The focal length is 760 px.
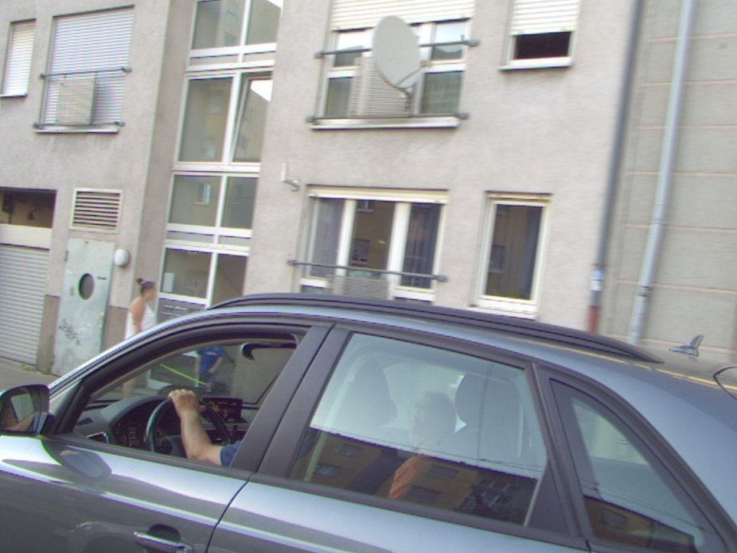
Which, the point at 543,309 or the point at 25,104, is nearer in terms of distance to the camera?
the point at 543,309

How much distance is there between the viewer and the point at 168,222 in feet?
41.2

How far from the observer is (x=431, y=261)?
9641 millimetres

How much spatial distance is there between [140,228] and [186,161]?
1420mm

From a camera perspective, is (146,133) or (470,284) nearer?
(470,284)

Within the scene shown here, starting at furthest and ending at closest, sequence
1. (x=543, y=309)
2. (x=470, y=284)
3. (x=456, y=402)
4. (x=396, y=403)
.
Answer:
(x=470, y=284), (x=543, y=309), (x=396, y=403), (x=456, y=402)

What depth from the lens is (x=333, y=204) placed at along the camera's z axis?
10.3 meters

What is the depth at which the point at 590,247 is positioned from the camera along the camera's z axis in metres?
8.02

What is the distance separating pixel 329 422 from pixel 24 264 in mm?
12820

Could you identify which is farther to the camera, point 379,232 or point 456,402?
point 379,232

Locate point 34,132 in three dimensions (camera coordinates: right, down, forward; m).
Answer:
(-5.84, -2.41, 13.94)

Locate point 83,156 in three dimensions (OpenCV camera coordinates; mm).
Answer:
(-4716, -1879, 13116)

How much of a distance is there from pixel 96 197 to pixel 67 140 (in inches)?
50.8

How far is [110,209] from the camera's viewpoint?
12528 mm

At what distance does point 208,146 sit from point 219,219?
76.1 inches

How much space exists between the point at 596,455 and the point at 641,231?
5.59m

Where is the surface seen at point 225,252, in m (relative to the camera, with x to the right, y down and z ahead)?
(-2.15, -0.32, 11.75)

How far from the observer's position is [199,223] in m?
13.2

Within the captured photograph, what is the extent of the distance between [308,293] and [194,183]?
3827 millimetres

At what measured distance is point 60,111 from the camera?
13.5 m

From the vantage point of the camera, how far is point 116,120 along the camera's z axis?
508 inches

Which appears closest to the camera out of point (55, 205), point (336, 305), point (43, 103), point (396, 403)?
point (396, 403)

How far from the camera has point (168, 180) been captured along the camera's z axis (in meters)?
12.5
